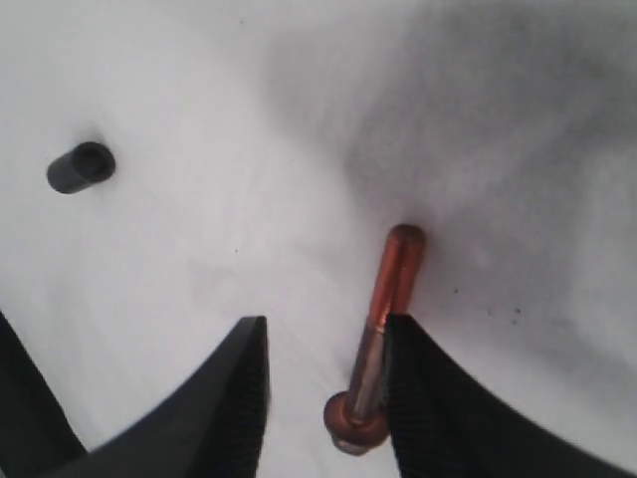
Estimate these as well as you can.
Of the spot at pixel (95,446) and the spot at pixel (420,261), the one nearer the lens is the spot at pixel (420,261).
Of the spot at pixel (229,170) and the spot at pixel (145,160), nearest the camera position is the spot at pixel (229,170).
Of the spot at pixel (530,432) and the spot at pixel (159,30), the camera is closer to the spot at pixel (530,432).
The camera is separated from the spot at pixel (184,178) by 19.2 cm.
